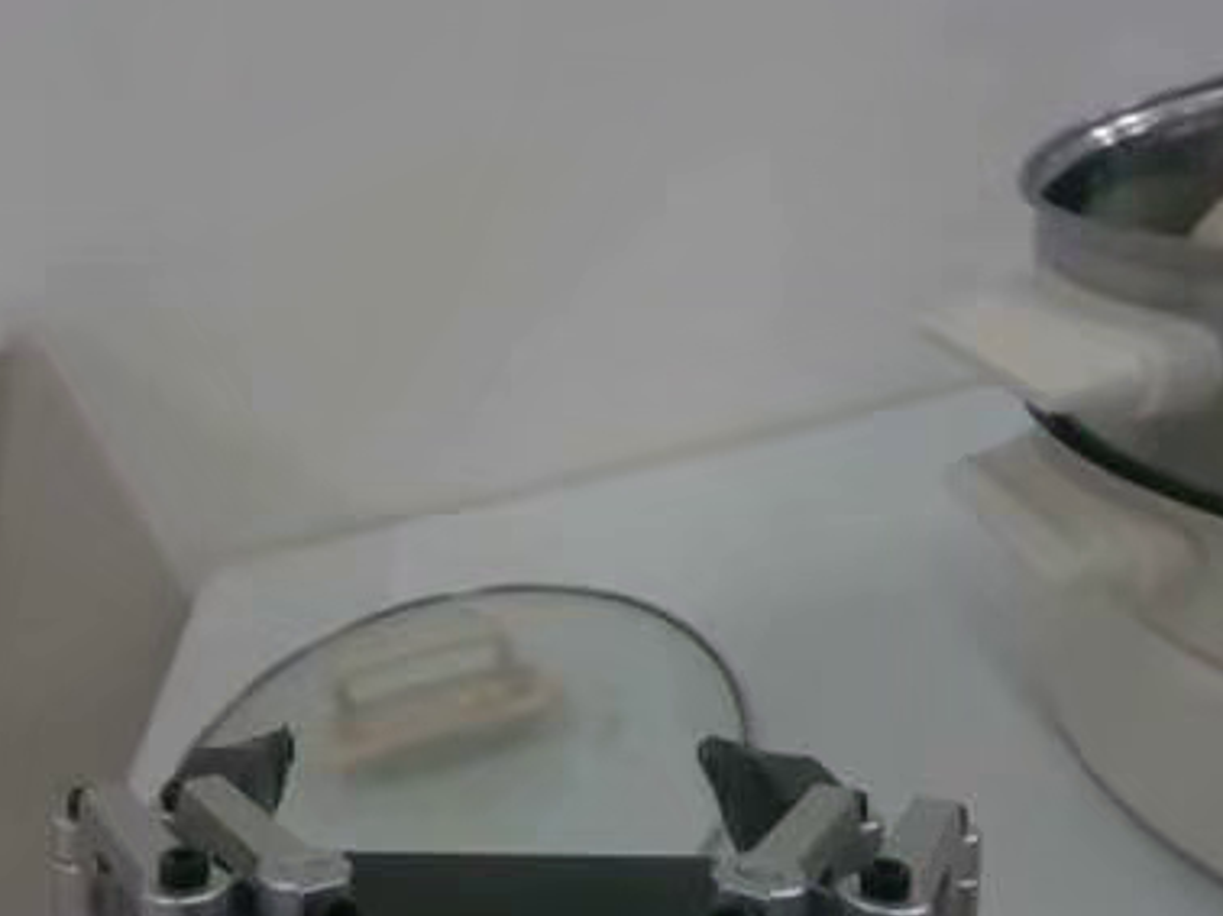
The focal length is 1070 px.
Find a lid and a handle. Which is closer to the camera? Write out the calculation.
Lid: at (499, 713), depth ~ 46.9 cm
Handle: at (1088, 354), depth ~ 28.3 cm
Comparison: 28.3 < 46.9
Closer to the camera: handle
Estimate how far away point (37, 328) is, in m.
0.676
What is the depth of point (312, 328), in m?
0.682
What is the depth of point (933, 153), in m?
0.645
